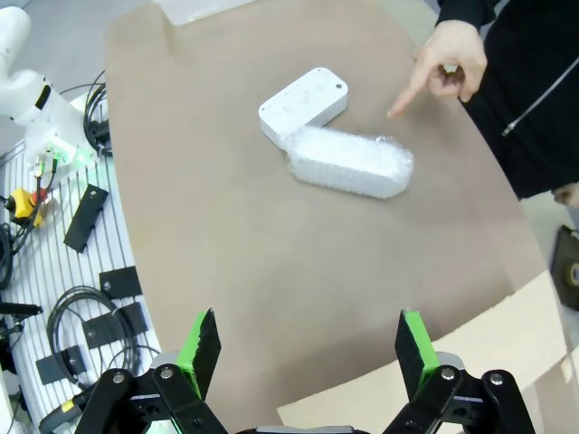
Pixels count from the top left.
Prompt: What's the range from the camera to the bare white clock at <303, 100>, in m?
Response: 0.456

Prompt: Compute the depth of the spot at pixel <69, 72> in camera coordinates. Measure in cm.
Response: 176.9

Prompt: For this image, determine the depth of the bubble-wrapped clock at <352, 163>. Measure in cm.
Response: 39.1

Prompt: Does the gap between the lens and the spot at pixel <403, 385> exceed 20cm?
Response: yes

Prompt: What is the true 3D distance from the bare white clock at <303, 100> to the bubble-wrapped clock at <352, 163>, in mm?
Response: 137

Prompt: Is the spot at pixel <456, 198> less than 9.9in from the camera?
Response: no

